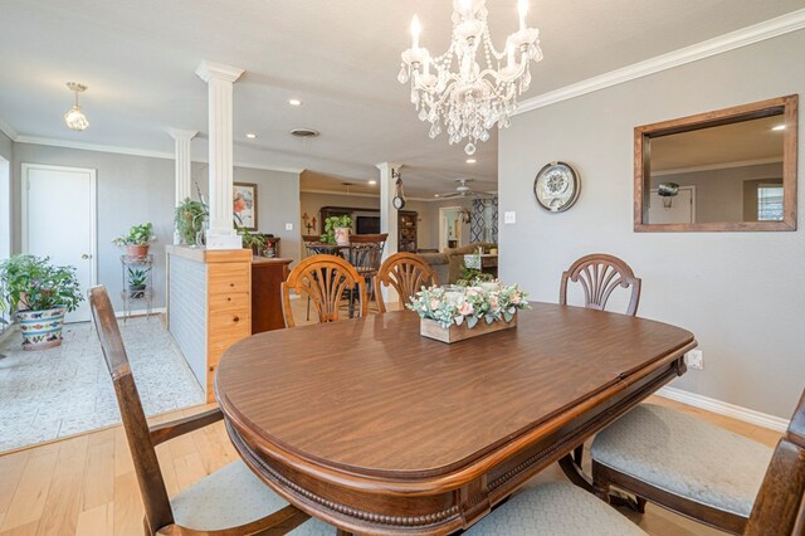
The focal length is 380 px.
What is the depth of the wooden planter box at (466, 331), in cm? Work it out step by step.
Endpoints: (419, 330), (516, 325)
True size ≈ 34.5 cm
Size in the image = sqrt((516 - 419)^2 + (330 - 325)^2) = 97 px
Distance = focal length * true size / size in the image = 380 * 34.5 / 97 = 135.2 cm
